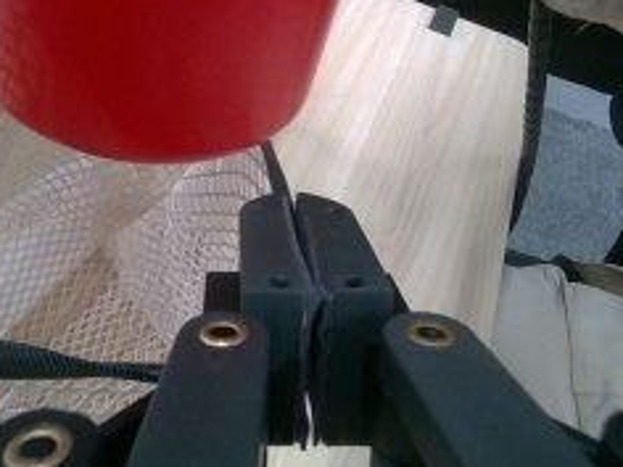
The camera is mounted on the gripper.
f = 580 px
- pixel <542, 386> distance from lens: 40 centimeters
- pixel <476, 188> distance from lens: 41 centimeters
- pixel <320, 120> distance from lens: 41 centimeters
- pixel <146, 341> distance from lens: 28 centimeters
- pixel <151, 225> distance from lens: 28 centimeters
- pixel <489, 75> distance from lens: 50 centimeters
